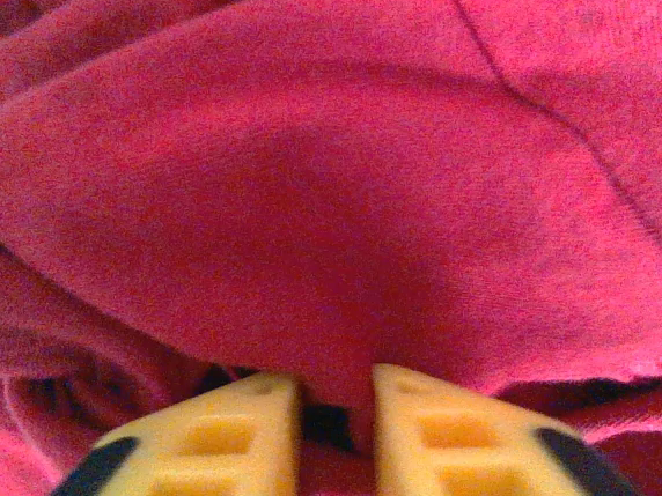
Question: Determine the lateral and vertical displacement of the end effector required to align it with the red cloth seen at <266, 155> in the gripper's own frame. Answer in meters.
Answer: Left 0.014 meters, then up 0.043 meters.

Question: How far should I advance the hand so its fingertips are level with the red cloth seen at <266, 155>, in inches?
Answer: 0.7 inches.

